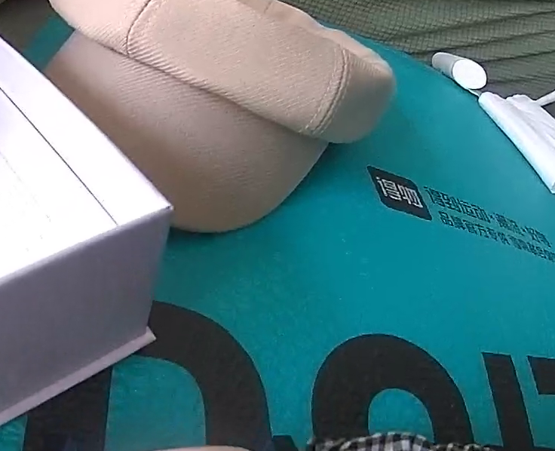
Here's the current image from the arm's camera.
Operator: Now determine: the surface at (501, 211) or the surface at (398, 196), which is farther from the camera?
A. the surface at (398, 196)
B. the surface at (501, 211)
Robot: B. the surface at (501, 211)
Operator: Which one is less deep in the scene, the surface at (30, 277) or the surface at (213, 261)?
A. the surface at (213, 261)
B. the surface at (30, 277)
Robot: B. the surface at (30, 277)
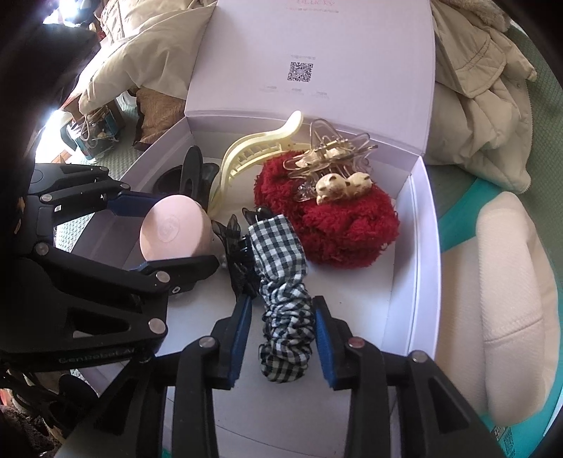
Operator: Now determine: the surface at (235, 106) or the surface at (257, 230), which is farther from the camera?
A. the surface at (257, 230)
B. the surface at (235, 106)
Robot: B. the surface at (235, 106)
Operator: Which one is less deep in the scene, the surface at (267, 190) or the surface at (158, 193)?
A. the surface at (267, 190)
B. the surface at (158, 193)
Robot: A. the surface at (267, 190)
